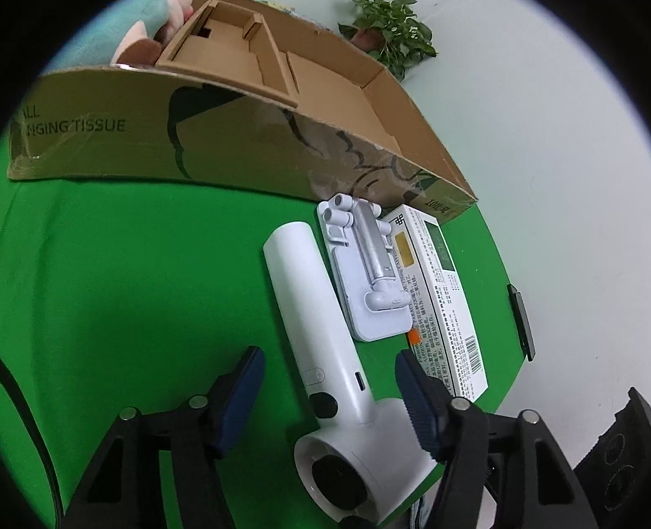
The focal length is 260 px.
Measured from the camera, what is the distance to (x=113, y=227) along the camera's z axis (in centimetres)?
10.1

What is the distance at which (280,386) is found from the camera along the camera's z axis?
0.123 m

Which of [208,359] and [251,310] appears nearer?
[208,359]

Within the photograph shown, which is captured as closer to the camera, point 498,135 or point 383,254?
point 383,254

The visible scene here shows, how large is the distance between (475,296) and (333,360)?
0.319 metres

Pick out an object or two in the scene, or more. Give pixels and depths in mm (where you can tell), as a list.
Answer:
- white handheld hair dryer (324,353): 116 mm
- brown cardboard tray (254,133): 119 mm
- green table cloth (119,287): 94 mm
- plush toy (133,33)

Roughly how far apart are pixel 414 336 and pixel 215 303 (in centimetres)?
15.5

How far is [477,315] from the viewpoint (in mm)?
321

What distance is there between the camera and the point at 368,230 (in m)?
0.190

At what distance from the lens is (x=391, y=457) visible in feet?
0.273

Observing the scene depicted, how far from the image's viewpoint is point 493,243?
58.3 centimetres

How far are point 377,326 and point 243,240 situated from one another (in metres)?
0.104

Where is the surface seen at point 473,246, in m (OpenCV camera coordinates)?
(0.284, -0.040, 0.435)

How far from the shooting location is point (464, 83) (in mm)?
646

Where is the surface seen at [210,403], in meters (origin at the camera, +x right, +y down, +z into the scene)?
(-0.038, 0.045, 0.069)

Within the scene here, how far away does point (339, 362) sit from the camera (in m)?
0.114

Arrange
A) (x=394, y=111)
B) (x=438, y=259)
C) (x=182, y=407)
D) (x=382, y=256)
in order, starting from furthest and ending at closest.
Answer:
1. (x=394, y=111)
2. (x=438, y=259)
3. (x=382, y=256)
4. (x=182, y=407)

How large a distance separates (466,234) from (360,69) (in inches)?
15.08
